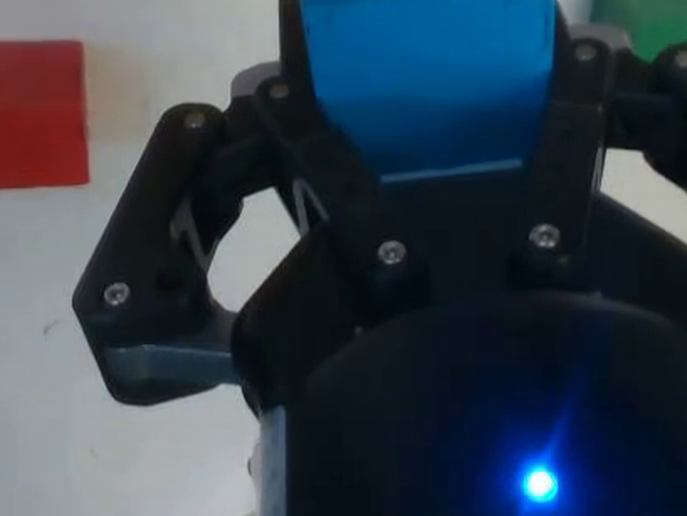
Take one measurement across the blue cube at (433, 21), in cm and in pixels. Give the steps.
True span ≈ 4.0 cm
Endpoints: (306, 37), (555, 6)
Span in the image = √((555 − 306)² + (37 − 6)²) = 251 px
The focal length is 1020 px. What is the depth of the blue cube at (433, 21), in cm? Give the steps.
Distance = focal length × true span / span in the image = 1020 × 4.0 / 251 = 16.3 cm
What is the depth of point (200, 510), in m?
0.745
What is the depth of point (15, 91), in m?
0.445
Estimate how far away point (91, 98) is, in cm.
50.3
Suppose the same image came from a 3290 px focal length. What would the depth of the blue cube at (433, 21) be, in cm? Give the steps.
Distance = focal length × true span / span in the image = 3290 × 4.0 / 251 = 52.4 cm
